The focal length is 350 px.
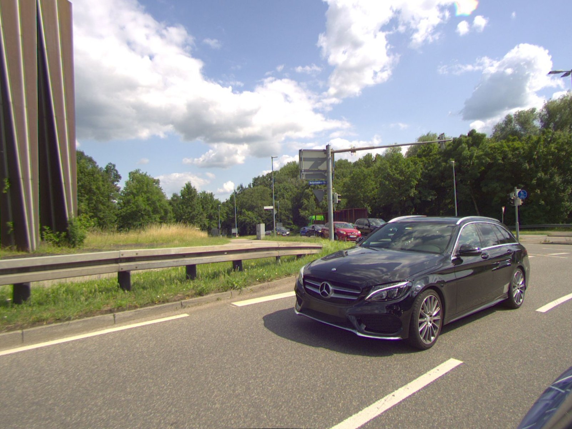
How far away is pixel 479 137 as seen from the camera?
1886 inches

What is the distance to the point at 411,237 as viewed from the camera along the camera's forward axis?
20.2 ft

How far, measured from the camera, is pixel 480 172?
44.6 meters

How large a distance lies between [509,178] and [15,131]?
4903 centimetres

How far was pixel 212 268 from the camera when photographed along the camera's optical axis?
27.2 ft

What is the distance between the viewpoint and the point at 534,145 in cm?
4207

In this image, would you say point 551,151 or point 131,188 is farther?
point 131,188

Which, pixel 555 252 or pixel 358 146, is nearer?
pixel 555 252

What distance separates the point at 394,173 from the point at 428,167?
483 cm

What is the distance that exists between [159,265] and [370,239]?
348 centimetres

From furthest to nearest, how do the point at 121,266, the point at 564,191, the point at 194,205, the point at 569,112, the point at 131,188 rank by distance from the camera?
1. the point at 194,205
2. the point at 131,188
3. the point at 569,112
4. the point at 564,191
5. the point at 121,266

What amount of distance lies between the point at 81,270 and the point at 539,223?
4921 cm

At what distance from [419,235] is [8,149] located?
16.2 m

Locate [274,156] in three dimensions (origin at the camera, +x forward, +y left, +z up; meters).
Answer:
(36.69, 1.20, 5.78)

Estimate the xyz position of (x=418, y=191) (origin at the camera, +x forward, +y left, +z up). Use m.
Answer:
(47.96, -17.67, 3.04)

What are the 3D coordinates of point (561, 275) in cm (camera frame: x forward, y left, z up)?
(910, -687, -145)

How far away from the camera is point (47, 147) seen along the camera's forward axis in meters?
16.3

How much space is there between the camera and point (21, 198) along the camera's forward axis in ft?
46.7

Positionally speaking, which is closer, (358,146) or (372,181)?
(358,146)

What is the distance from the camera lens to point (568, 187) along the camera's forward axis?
136 feet

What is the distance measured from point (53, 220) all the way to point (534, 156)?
49155mm

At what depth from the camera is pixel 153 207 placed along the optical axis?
67.4 m

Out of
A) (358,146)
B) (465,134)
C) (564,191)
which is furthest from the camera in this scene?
(465,134)
